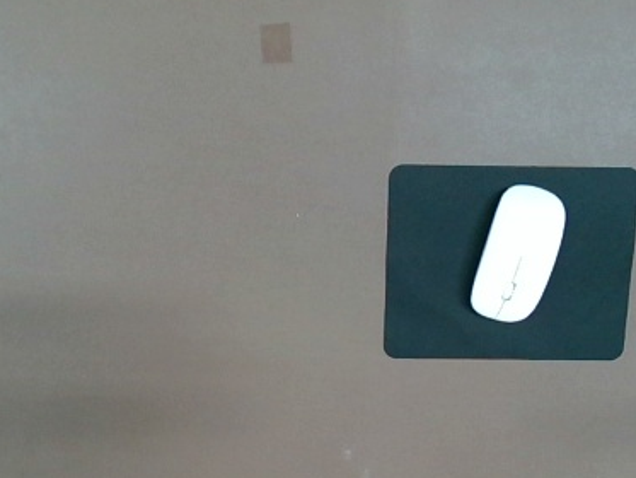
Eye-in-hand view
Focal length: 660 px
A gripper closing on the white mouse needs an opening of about 0.06 metres.
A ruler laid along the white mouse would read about 0.11 metres.
